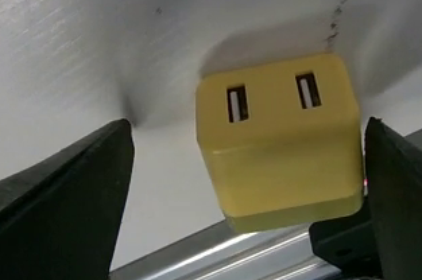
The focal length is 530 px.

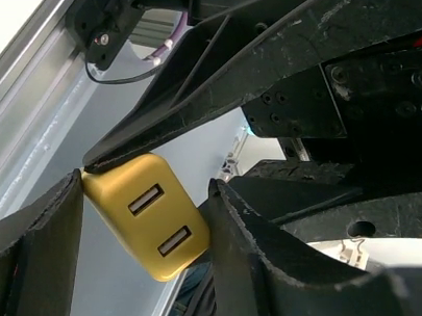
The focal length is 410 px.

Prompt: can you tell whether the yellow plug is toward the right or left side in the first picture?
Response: right

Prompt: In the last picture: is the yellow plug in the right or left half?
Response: left

